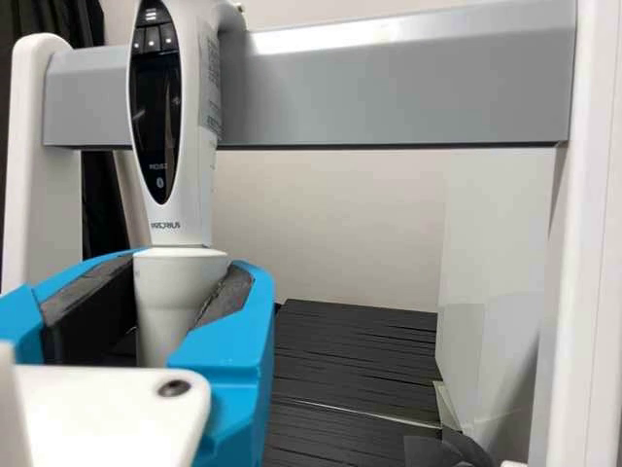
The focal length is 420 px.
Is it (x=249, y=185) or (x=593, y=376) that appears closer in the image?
(x=593, y=376)

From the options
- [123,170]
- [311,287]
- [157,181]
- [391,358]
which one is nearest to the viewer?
[157,181]

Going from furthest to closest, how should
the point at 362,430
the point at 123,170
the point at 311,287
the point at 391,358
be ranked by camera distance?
1. the point at 123,170
2. the point at 311,287
3. the point at 391,358
4. the point at 362,430

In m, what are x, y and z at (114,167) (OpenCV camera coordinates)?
(-0.485, -0.164, 1.056)

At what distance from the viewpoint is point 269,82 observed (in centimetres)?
18.1

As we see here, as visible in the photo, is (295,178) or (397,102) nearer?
(397,102)

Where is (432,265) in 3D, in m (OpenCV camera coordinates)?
(0.245, 0.062, 0.851)

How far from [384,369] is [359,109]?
1.543 ft

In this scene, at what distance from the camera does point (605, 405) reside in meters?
0.139

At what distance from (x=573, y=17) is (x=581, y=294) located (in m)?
0.093

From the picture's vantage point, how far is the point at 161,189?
0.116 meters

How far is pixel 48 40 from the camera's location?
0.749 ft

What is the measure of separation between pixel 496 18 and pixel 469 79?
2.2cm

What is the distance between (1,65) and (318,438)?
0.927 m

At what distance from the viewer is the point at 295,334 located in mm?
671

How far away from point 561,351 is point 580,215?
0.046 m

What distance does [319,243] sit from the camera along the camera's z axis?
36.53 inches

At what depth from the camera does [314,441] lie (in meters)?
0.453

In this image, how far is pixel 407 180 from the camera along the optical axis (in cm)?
83.3

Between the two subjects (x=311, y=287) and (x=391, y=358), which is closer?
(x=391, y=358)

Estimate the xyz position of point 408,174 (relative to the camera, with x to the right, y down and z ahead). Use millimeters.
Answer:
(192, -117, 830)

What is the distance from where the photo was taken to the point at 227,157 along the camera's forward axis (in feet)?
3.130

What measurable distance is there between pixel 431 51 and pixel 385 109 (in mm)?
26
